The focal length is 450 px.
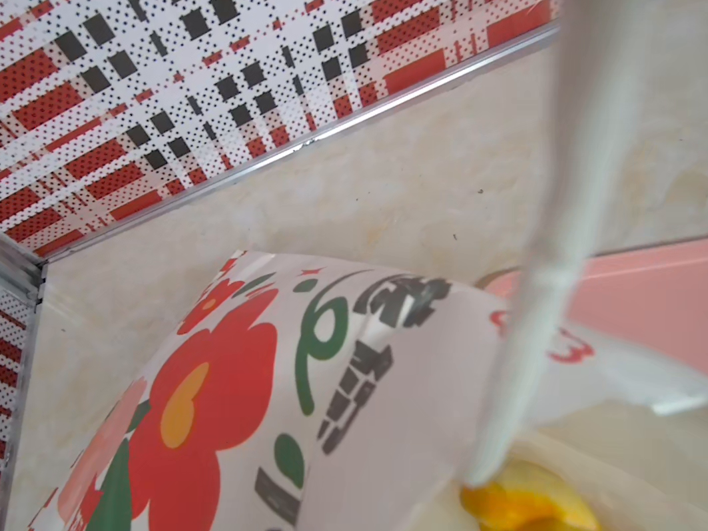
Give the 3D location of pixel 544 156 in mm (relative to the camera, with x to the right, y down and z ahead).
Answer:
(155, -84, 410)

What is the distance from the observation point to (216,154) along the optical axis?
0.53 meters

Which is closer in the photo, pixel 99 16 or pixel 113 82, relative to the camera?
pixel 99 16

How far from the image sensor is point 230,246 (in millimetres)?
442

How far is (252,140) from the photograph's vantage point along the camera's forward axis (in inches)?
20.85

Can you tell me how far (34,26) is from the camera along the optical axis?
1.211 ft

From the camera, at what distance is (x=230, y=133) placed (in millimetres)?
515

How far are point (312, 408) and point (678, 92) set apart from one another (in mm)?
436

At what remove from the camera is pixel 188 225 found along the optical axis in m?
0.47

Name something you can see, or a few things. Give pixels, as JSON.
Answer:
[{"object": "white flowered paper bag", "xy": [196, 430]}]

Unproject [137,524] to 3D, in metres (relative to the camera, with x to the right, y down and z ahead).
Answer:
(-0.063, 0.070, 0.118)

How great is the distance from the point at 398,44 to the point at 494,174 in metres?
0.19

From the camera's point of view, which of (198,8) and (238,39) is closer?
(198,8)

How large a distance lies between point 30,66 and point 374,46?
0.34m

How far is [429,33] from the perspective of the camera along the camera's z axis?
51.3 cm

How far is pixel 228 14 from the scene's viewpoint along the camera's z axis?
42.3cm

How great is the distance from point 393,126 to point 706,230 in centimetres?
26.4

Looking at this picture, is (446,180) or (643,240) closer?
(643,240)
